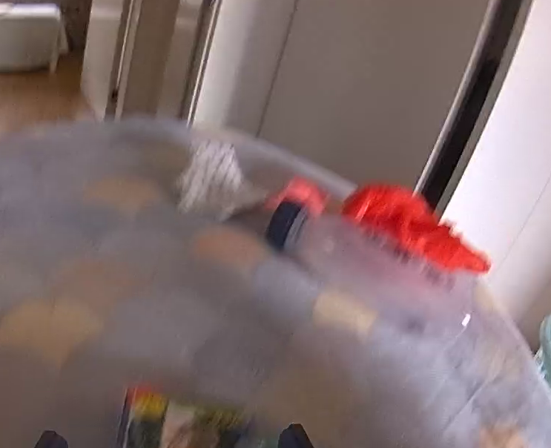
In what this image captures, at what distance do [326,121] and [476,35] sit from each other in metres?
0.417

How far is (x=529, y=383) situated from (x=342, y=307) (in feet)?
0.618

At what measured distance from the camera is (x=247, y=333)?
27.3 cm

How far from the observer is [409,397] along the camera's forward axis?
27.4 centimetres

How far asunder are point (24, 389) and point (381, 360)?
0.224 meters

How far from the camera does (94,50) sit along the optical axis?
9.002ft

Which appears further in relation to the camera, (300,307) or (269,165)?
(269,165)

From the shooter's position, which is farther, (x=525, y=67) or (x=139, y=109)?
(x=139, y=109)

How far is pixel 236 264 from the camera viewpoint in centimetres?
33.0

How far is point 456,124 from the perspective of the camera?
67.7cm

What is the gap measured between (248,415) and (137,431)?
66mm

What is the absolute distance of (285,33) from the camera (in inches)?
42.99

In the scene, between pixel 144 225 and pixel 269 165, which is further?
pixel 269 165

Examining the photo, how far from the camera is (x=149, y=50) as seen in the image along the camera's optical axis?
205.9 centimetres

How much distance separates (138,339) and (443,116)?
62.1cm

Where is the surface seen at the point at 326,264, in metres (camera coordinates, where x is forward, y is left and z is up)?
(0.332, -0.037, -0.028)

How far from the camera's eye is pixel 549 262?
43.48 inches

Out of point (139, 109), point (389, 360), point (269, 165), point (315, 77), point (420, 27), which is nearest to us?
point (389, 360)

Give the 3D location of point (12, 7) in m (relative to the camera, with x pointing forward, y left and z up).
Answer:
(3.203, 2.098, 2.050)

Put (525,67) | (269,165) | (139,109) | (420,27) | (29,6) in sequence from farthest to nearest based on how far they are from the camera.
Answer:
(29,6) → (139,109) → (420,27) → (525,67) → (269,165)

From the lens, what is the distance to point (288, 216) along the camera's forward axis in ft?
1.114

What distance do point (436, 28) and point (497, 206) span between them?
33.5 cm

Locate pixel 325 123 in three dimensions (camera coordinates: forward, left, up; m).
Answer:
(0.978, -0.113, 0.220)
